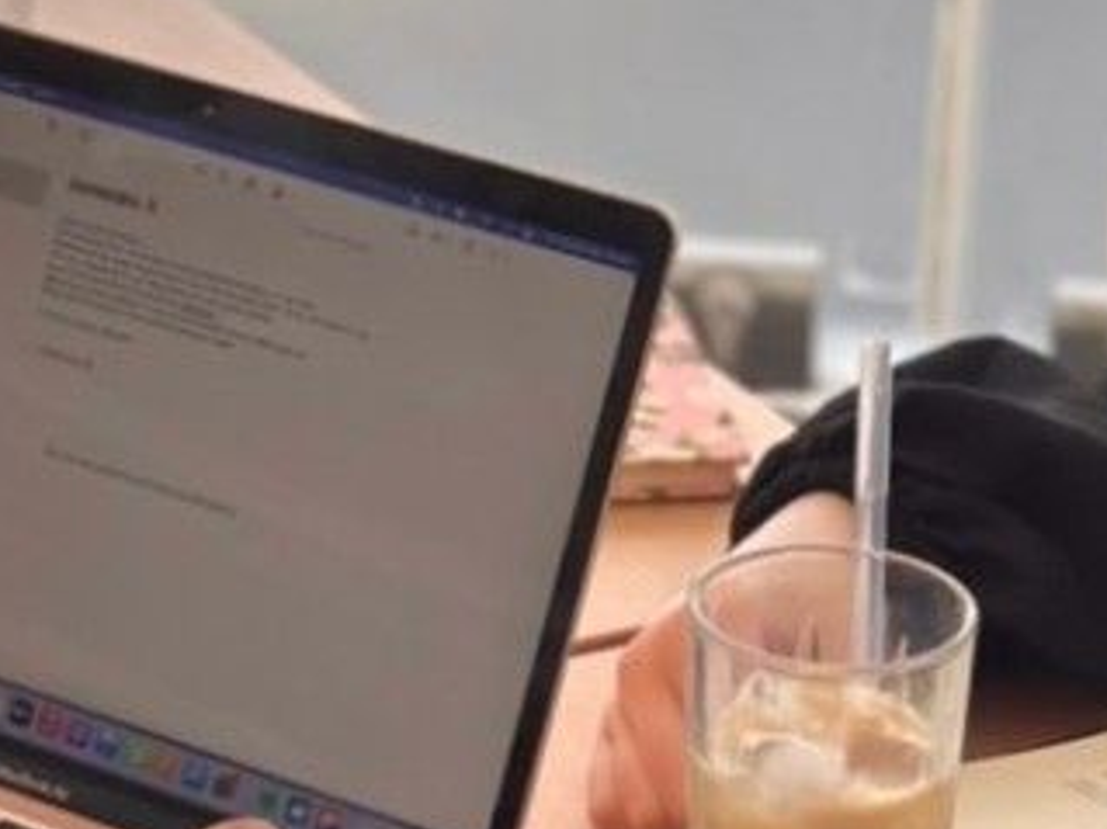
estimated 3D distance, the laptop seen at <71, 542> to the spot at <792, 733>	19 cm
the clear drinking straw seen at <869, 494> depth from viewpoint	178 cm
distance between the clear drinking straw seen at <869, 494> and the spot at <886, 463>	5 cm
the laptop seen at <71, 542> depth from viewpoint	181 cm
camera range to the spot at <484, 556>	175 cm
